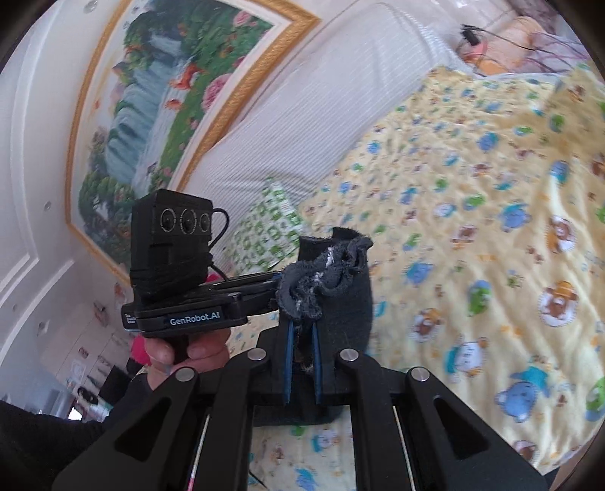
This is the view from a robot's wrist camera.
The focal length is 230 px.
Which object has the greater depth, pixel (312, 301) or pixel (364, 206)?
pixel (364, 206)
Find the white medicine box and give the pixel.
white medicine box not found
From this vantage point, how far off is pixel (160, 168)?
952 millimetres
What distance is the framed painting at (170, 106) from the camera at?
766 millimetres
